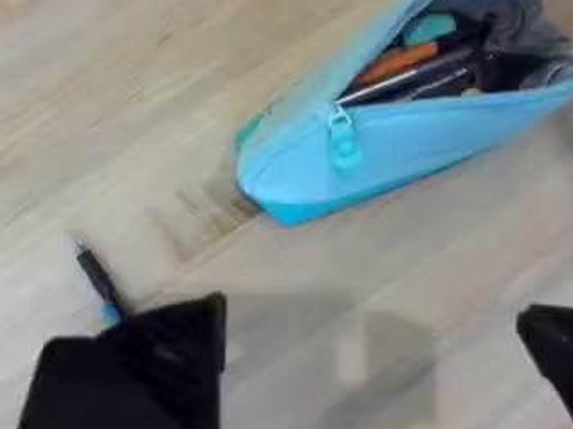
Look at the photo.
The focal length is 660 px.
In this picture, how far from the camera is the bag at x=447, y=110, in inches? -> ~14.9 inches
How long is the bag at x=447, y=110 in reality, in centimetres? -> ~23.1 centimetres
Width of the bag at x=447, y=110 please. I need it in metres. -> ~0.103 metres
